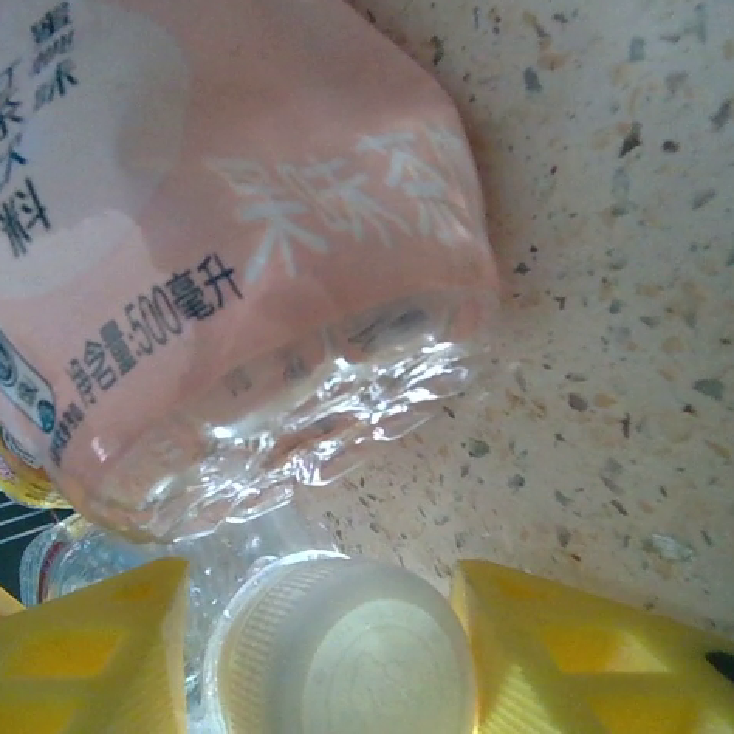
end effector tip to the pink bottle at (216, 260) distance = 2.4 inches
